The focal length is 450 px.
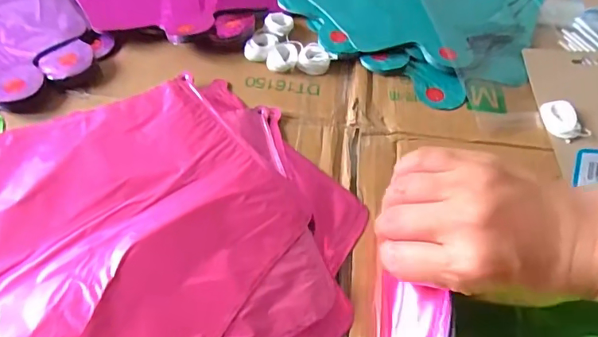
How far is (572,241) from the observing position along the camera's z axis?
21.2 cm

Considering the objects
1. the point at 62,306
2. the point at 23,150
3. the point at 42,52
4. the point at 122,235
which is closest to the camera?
the point at 62,306

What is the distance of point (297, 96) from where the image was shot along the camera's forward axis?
1.260 ft

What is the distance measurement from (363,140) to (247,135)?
0.298 feet

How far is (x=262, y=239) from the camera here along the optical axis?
295 millimetres

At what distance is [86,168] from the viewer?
325mm

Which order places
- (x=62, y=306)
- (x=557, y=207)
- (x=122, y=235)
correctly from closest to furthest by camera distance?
(x=557, y=207), (x=62, y=306), (x=122, y=235)

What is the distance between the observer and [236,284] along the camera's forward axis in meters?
0.278

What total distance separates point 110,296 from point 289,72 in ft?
0.757

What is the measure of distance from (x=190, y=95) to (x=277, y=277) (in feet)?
0.548

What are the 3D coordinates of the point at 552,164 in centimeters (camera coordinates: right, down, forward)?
(19.3, -0.3, 34.7)

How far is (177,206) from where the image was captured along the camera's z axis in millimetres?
305

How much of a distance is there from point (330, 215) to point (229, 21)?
0.695 feet

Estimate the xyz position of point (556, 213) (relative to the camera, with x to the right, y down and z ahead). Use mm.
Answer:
(123, 22, 218)

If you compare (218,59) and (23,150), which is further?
(218,59)

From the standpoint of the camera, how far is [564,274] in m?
0.211

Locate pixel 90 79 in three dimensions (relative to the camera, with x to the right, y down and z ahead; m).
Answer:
(-0.177, -0.075, 0.385)

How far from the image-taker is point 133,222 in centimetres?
29.8

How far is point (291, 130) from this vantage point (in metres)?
0.360

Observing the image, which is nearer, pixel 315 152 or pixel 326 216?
pixel 326 216

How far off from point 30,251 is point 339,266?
0.653ft

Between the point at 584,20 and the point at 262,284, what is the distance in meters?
0.407

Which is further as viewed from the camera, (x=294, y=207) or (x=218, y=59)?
(x=218, y=59)
